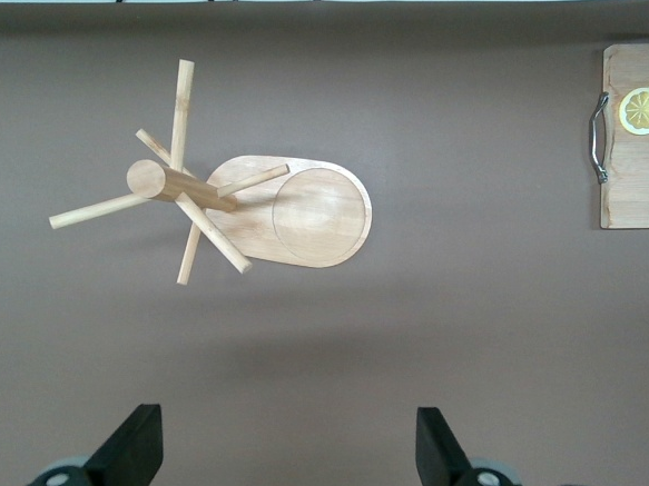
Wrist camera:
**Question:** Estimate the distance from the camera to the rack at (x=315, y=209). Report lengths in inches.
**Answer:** 22.1 inches

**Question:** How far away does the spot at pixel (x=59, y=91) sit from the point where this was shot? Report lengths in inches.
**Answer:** 21.4 inches

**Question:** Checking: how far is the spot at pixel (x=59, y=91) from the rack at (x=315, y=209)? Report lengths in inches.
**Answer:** 14.1 inches

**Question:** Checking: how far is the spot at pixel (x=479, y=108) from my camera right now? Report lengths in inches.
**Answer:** 22.3 inches

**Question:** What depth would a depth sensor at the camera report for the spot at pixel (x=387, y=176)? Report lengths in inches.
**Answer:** 22.3 inches

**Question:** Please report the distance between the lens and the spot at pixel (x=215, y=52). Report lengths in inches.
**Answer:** 21.6 inches

